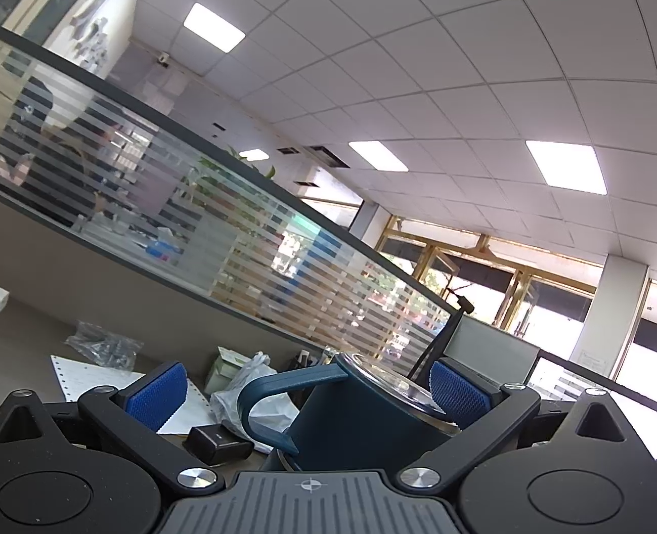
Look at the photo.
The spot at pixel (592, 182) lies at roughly 91.1 in from the camera.
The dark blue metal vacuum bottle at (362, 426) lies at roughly 4.6 in from the camera.
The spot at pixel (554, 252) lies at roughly 153.3 in from the camera.
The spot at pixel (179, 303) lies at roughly 21.9 in from the camera.
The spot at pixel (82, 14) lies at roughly 66.6 in from the camera.
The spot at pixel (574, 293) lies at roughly 146.6 in from the camera.
